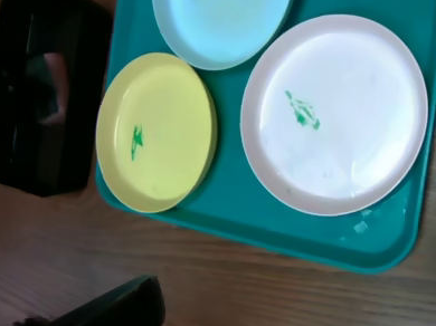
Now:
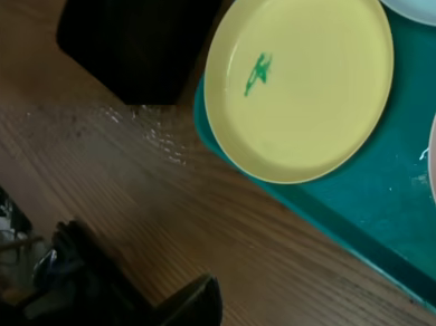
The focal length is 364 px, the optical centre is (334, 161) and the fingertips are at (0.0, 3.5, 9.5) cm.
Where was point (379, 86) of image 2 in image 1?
[208, 121]
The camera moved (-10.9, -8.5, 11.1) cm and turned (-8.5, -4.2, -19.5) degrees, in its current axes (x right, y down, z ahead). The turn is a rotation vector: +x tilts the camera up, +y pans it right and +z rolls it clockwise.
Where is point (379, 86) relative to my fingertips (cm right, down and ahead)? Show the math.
Same point in image 1: (208, 121)
Lens distortion: small
With the camera's turn undone = (208, 121) rotated by (8.5, 4.2, 19.5) degrees = (263, 31)
Shift in x = 263 - 379 = -116 px
Pixels from centre = 263 - 334 = -71 px
Depth = (focal length × move right - pixels from centre × move ahead) / shift = (364 × (-10.9) - (-71) × 11.1) / (-116) = (-3967.6 - (-788.1)) / (-116) = -3179.5 / (-116) = 27.4 cm
Right of the camera = (x - centre x) × depth / focal length = (379 - 334) × 27.4 / 364 = 3.4 cm
Down from the camera = (y - centre y) × depth / focal length = (86 - 161) × 27.4 / 364 = -5.6 cm
From the fingertips = (right, down, depth) - fingertips = (3.4, -5.6, 27.4) - (0.0, 3.5, 9.5) = (3.4, -9.1, 17.9) cm
Between the fingers? no
